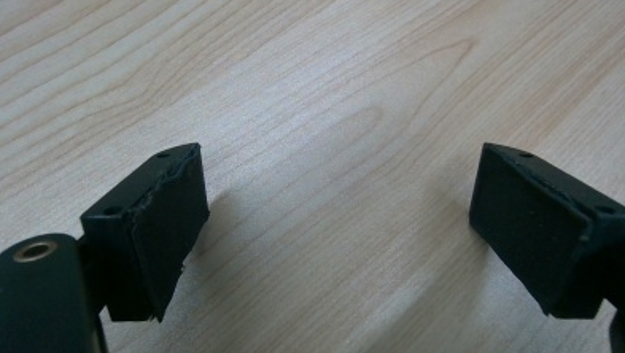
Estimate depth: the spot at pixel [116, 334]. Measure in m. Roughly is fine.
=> 0.09 meters.
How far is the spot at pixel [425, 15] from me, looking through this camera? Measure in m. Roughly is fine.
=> 0.13 meters.
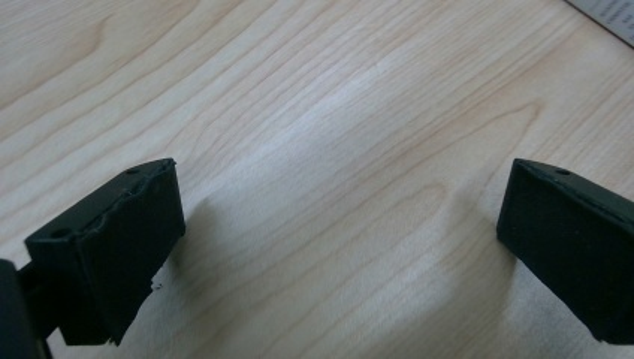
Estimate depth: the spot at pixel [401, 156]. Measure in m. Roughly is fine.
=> 0.10 meters.
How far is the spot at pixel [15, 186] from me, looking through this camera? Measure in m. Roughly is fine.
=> 0.10 meters.
